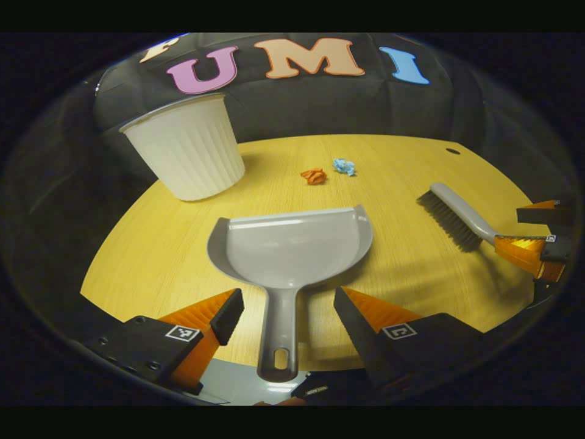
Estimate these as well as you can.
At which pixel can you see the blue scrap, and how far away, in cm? 344,166, 40.3 cm
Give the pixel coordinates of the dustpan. 290,247
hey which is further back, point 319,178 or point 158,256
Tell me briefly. Point 319,178, it's more distant.
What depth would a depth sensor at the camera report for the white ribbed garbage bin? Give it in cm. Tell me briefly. 28.6 cm from the camera.
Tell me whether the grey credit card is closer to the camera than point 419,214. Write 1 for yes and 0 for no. I can't see the grey credit card here.
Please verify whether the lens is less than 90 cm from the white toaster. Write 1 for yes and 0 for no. This photo doesn't show any white toaster.
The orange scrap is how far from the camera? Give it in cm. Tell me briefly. It's about 37.5 cm away.
